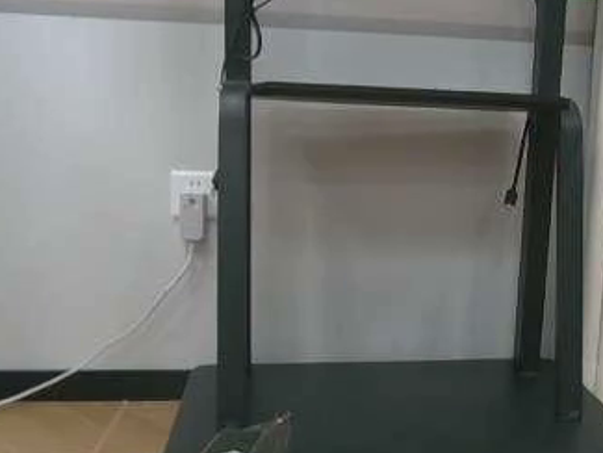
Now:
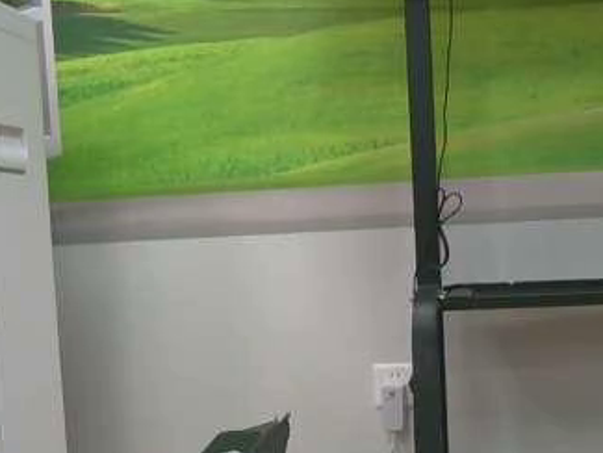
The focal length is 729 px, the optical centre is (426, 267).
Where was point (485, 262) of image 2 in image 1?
[298, 63]
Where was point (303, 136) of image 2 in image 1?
out of view
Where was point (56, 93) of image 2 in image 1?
out of view
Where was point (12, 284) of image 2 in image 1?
out of view
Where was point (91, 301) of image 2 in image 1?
out of view
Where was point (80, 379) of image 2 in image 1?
out of view
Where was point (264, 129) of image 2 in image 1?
out of view
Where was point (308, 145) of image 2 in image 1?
out of view
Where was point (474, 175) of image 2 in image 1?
out of view
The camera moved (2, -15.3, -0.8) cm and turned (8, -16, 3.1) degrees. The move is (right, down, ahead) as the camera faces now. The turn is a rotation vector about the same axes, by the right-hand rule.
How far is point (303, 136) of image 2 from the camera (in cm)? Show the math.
Match in image 1: out of view, so can't triangulate
Depth by eye: about 138.5 cm
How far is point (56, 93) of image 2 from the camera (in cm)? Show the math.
Match in image 1: out of view, so can't triangulate
Depth by eye: about 143.5 cm
